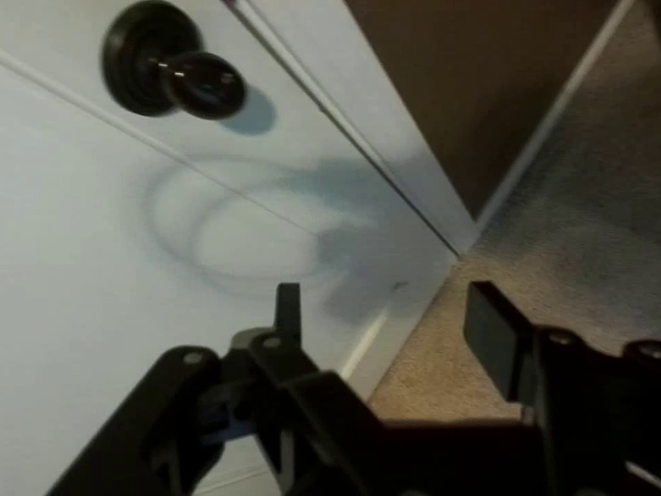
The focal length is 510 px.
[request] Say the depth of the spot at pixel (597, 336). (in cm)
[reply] 103.9 cm
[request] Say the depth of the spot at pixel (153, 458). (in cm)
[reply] 8.7 cm
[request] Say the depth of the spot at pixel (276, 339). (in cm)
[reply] 12.2 cm
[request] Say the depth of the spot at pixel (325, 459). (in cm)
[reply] 8.5 cm
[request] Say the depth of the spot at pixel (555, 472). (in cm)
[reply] 7.8 cm
